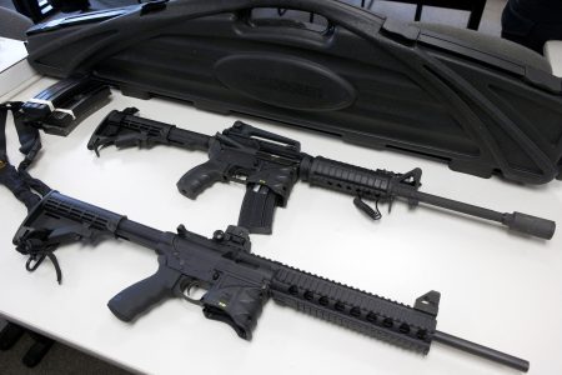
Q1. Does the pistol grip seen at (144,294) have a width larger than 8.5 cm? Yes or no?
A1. No.

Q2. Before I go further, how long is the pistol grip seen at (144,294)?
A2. 11.9 cm.

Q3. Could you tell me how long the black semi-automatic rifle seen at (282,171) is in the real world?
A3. 85.7 cm.

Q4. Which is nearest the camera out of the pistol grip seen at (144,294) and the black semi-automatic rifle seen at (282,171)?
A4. The pistol grip.

